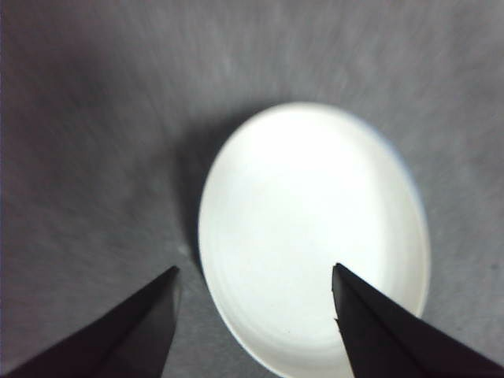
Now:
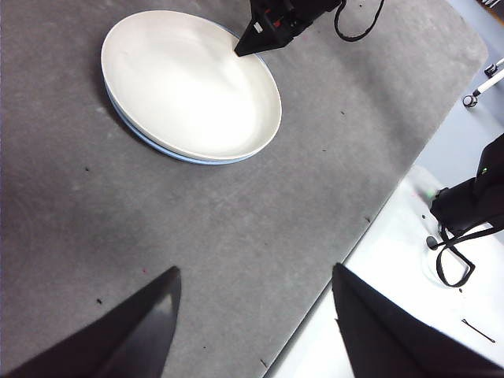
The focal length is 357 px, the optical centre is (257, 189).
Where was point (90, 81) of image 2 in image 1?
[179, 201]
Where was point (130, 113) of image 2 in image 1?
[220, 265]
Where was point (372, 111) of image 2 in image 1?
out of view
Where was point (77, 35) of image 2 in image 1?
[177, 125]
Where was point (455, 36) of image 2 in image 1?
out of view
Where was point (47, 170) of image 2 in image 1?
hidden
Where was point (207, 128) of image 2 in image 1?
[316, 289]
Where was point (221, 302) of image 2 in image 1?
out of view
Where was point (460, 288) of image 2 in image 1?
out of view
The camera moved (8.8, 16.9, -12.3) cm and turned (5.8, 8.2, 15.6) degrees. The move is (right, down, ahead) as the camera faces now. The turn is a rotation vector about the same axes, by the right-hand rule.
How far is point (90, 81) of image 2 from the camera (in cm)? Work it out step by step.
In image 1: (179, 201)
Lens distortion: small
With the camera's turn undone = (179, 201) rotated by (-5.8, -8.2, -15.6) degrees = (134, 267)
Disparity in y = 267 − 81 = 186 px
Pixels from centre = 267 − 189 = 78 px
Depth = (focal length × move down − pixels from centre × move ahead) / disparity = (357 × 16.9 − 78 × (-12.3)) / 186 = (6033.3 − (-959.4)) / 186 = 6992.7 / 186 = 37.6 cm
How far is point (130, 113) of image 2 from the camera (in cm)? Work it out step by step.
In image 1: (220, 265)
Lens distortion: small
With the camera's turn undone = (220, 265) rotated by (-5.8, -8.2, -15.6) degrees = (194, 320)
Disparity in y = 320 − 113 = 207 px
Pixels from centre = 320 − 189 = 131 px
Depth = (focal length × move down − pixels from centre × move ahead) / disparity = (357 × 16.9 − 131 × (-12.3)) / 207 = (6033.3 − (-1611.3)) / 207 = 7644.6 / 207 = 36.9 cm
